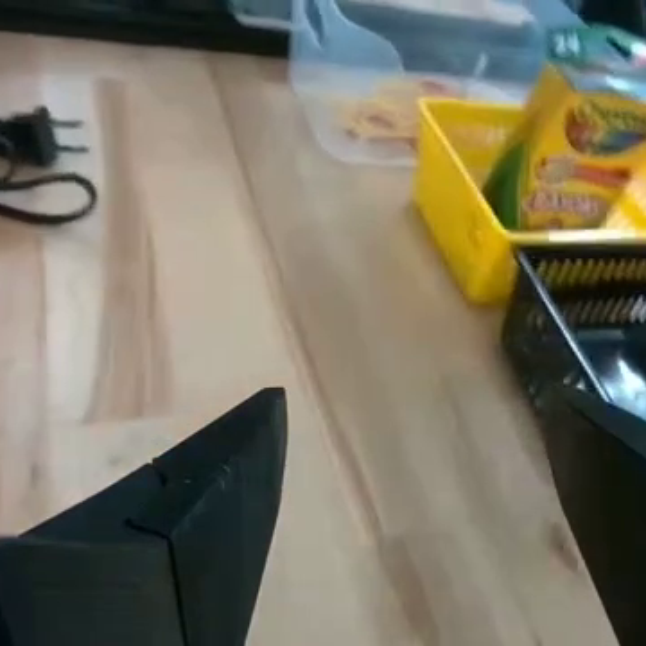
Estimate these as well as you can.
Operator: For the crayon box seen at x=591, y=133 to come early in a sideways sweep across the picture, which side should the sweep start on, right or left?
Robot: Right
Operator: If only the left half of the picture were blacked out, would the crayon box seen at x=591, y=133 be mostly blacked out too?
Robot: No
